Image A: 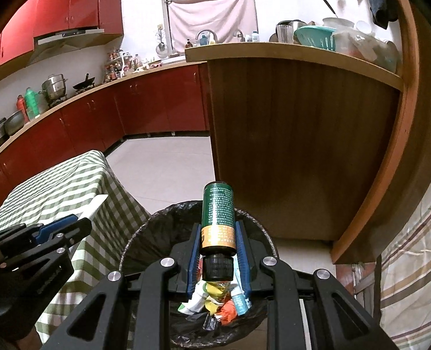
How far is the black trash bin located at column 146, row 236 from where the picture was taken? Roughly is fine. Around 10 inches
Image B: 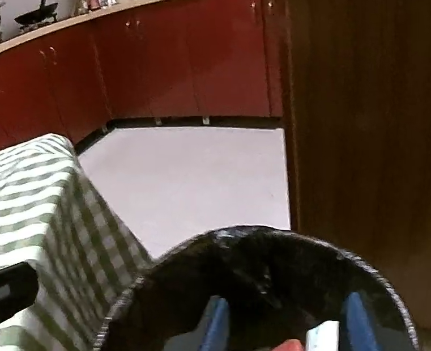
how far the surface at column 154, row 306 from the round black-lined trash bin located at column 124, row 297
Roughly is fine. Around 1 inch
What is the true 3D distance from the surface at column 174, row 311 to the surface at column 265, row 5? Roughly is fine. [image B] Around 59 inches
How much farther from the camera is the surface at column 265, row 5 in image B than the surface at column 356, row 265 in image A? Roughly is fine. 35 inches
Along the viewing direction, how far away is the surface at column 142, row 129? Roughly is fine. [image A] Around 74 inches
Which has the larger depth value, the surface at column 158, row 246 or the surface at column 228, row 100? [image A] The surface at column 228, row 100
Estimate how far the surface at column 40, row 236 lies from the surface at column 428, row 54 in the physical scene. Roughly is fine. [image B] Around 18 inches
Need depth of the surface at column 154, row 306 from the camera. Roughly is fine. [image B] Around 11 inches
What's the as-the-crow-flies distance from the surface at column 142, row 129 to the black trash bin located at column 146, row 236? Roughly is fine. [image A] Around 74 inches
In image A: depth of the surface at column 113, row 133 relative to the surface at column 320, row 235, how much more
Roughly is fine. Around 44 inches
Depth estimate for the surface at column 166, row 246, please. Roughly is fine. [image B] Around 46 inches
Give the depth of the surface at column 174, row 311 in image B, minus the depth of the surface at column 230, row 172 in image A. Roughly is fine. -11 inches
